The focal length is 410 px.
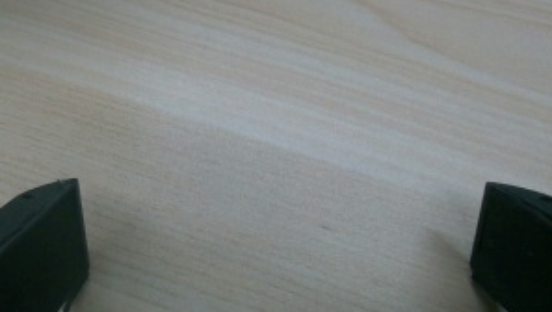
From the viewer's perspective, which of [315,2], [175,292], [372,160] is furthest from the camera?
[315,2]

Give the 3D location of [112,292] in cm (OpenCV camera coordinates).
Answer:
(-3.9, 3.2, 9.2)

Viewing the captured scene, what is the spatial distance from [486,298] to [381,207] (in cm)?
3.1

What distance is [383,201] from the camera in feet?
0.36

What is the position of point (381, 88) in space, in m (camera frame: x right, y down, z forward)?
(0.032, -0.021, 0.127)

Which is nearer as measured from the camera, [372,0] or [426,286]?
[426,286]

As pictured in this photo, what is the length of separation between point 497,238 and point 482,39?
0.273ft

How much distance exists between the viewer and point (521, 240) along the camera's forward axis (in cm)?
7.6

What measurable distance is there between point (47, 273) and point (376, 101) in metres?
0.10

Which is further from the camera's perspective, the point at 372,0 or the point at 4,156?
the point at 372,0

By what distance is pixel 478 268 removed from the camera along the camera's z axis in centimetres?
9.9

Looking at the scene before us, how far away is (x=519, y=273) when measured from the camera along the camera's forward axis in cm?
7.7

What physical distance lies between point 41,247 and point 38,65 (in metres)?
0.08

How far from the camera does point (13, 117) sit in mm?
112

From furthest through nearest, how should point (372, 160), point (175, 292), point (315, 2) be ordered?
point (315, 2) > point (372, 160) > point (175, 292)

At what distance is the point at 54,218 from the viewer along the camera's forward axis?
0.07 metres

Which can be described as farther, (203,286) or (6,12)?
(6,12)

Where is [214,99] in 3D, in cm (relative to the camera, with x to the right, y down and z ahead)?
(-1.9, -1.7, 12.0)

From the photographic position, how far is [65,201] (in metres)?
0.07

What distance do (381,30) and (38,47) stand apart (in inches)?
4.44

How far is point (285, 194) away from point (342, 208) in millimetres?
15

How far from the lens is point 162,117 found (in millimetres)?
116

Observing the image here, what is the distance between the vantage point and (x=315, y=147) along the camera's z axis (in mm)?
115
